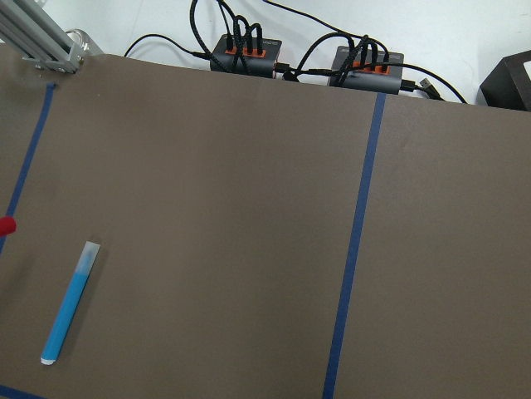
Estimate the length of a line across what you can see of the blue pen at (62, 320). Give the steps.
Actual size ≈ 13.2 cm
Edge pixels: (46, 364), (93, 243)
Size in pixels = √((93 − 46)² + (364 − 243)²) = 130 px
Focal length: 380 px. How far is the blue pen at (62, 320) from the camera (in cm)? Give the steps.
Depth = focal length × actual size / size in pixels = 380 × 13.2 / 130 = 38.6 cm
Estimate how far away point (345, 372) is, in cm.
37.5
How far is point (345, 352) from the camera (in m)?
0.379
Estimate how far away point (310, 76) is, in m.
0.555
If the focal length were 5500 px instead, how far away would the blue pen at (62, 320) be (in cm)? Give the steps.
Depth = focal length × actual size / size in pixels = 5500 × 13.2 / 130 = 558.5 cm
